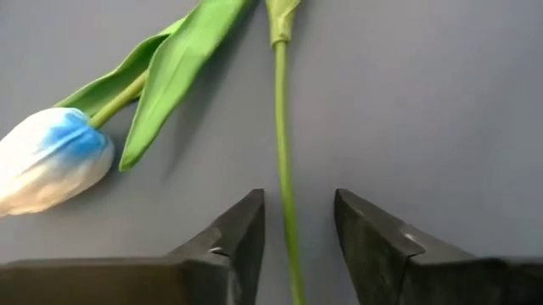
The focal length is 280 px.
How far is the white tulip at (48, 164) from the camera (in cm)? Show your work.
Actual size ≈ 3.1 cm
Opposite edges: (26, 119), (66, 199)
Size in pixels = √((66 − 26)² + (199 − 119)²) = 89 px
Distance = focal length × actual size ÷ size in pixels = 280 × 3.1 ÷ 89 = 9.8 cm
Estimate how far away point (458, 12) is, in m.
0.128
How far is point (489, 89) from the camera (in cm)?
12.1
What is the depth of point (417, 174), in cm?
11.6
